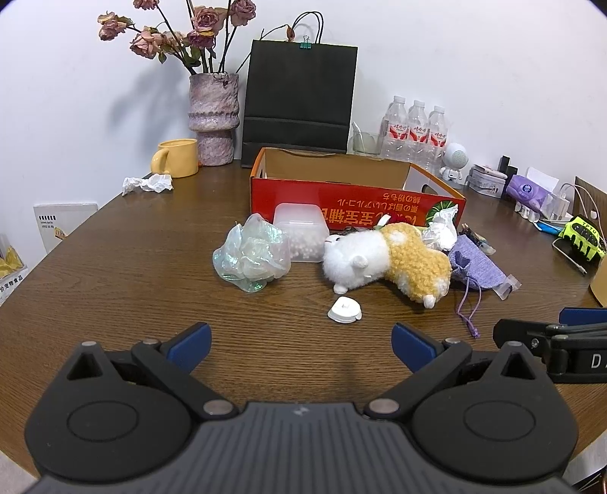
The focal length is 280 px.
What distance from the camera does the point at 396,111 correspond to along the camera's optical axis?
0.67 meters

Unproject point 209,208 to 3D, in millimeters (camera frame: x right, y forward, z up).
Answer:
(-153, 449, 77)

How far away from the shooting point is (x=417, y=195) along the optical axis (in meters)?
0.38

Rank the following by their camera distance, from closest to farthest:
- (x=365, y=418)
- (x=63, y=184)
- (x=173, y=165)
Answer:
(x=365, y=418), (x=173, y=165), (x=63, y=184)

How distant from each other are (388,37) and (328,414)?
33.91 inches

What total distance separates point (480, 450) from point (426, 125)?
2.702ft

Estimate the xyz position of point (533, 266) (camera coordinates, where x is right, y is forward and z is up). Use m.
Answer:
(0.410, 0.379, -0.021)

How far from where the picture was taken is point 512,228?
1.719 feet

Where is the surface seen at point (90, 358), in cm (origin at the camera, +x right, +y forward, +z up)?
(-7.2, 7.2, -3.5)

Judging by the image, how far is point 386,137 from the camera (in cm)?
69.9

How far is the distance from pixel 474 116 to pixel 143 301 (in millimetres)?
956

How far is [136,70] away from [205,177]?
0.47m

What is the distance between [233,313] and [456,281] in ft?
0.88

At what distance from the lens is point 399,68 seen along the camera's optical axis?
63.7cm

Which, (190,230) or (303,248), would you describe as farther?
(190,230)

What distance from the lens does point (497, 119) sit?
68.7 centimetres

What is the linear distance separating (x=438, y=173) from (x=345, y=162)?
0.38 meters

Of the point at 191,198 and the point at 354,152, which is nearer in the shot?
the point at 191,198

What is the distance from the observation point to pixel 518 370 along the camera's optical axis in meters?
0.07

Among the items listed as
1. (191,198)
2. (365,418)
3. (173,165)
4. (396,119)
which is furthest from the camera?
(396,119)

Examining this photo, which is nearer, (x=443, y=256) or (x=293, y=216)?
(x=443, y=256)

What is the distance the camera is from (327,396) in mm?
186

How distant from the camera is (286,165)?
0.57 meters
